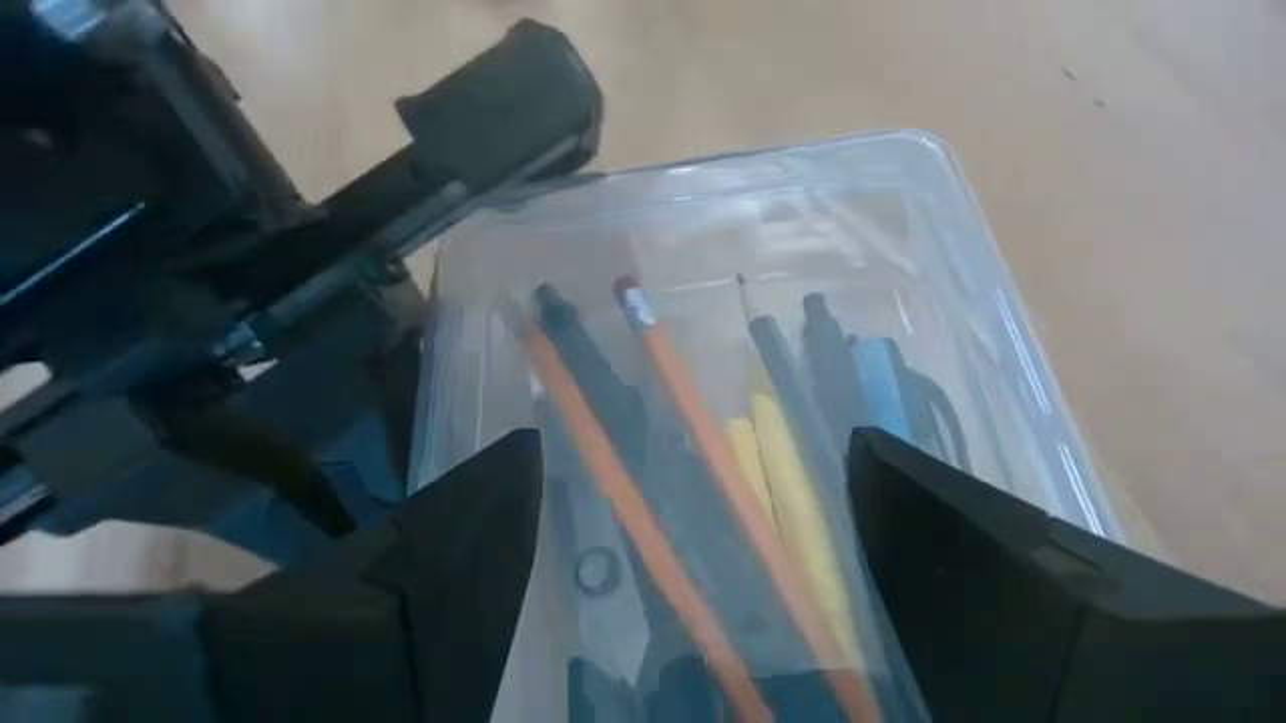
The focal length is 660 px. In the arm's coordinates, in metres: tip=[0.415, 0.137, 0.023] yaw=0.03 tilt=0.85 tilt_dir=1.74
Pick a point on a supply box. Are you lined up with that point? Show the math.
Supply box: at (764, 402)
Spot straight below the gripper: (717, 524)
Gap right in the image ≈ 0.012 m
Gap up in the image ≈ 0.029 m
Image right, in the arm's axes = (cos(yaw), sin(yaw)) = (cos(0.03), sin(0.03)) = (1.000, 0.030)
Image up, in the arm's axes = (-sin(yaw), cos(yaw)) = (-0.030, 1.000)
Move = gap right × image right + gap up × image up = 0.012 × (1.000, 0.030) + 0.029 × (-0.030, 1.000) = (0.011, 0.029) m
Goal = tip + move = (0.415, 0.137) + (0.011, 0.029) = (0.426, 0.166) m
Distance to move = √(0.011² + 0.029²) = 0.031 m
Lined up (within 0.02 m)? 0.031 ≥ 0.02, so no
